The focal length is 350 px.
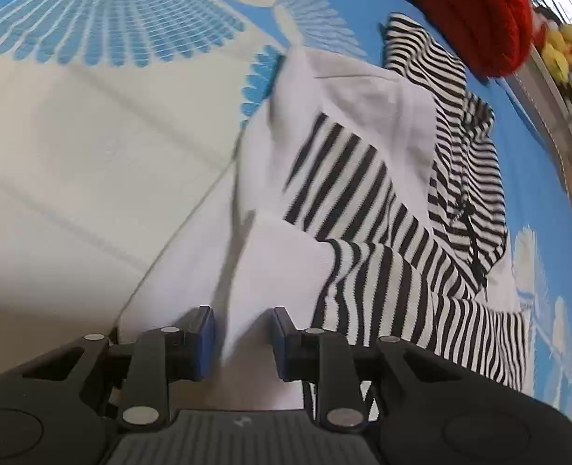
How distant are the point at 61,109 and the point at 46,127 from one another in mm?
14

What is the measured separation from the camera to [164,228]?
168 millimetres

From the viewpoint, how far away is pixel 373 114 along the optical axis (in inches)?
10.90

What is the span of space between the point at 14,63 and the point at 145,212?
0.123 m

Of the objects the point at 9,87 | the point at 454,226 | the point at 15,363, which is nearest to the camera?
the point at 15,363

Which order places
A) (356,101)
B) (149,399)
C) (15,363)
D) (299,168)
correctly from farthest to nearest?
(356,101)
(299,168)
(15,363)
(149,399)

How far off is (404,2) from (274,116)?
496 millimetres

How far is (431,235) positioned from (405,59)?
21.4 cm

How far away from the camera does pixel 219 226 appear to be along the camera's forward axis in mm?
184

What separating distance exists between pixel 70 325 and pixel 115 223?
0.178 feet

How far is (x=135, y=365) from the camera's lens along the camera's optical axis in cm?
7.5

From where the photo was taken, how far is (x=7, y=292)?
0.377 ft

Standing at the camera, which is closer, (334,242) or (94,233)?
(94,233)

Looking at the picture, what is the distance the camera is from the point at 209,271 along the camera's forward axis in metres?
0.170

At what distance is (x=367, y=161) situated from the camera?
0.255 metres

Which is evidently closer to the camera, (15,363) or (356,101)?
(15,363)

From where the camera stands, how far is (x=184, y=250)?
169mm

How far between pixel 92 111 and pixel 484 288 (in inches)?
15.82

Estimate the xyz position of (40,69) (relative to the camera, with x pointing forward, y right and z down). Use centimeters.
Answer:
(14.4, -13.6, -9.3)

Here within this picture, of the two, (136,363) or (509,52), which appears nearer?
(136,363)

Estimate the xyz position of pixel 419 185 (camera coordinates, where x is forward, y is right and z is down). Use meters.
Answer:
(0.306, 0.125, -0.043)

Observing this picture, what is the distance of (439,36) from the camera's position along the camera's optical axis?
553mm

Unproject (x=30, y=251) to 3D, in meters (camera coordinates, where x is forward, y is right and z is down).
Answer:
(0.126, -0.115, 0.009)
